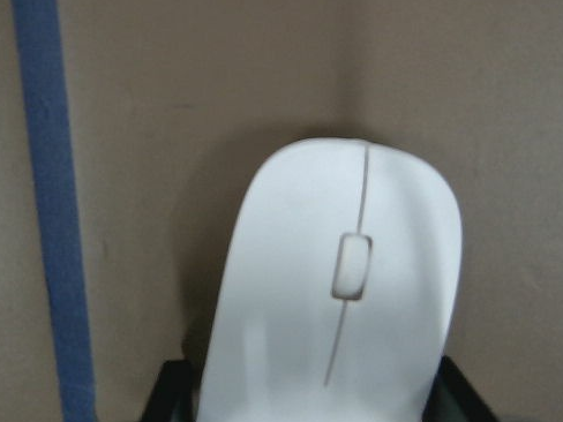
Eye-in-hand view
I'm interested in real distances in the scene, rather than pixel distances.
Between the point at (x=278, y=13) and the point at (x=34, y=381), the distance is 0.122 m.
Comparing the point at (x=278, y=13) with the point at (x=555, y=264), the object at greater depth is the point at (x=555, y=264).
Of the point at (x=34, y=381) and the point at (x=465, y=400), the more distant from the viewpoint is the point at (x=34, y=381).
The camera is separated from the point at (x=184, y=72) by 0.126 m.
